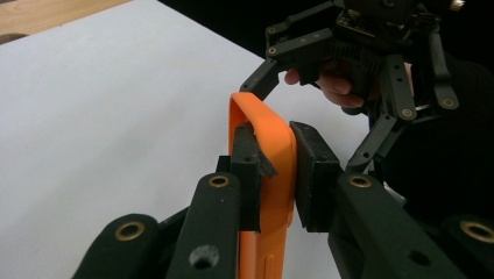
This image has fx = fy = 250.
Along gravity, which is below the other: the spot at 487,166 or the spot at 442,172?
spot at 442,172

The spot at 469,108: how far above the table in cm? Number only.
16.9

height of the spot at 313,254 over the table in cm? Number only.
0.0

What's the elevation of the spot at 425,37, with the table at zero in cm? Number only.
20.7

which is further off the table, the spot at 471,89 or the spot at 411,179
spot at 471,89

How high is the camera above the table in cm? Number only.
24.3

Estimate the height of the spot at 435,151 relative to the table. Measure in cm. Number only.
12.3

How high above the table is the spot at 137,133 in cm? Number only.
0.0

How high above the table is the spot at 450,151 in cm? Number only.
13.1

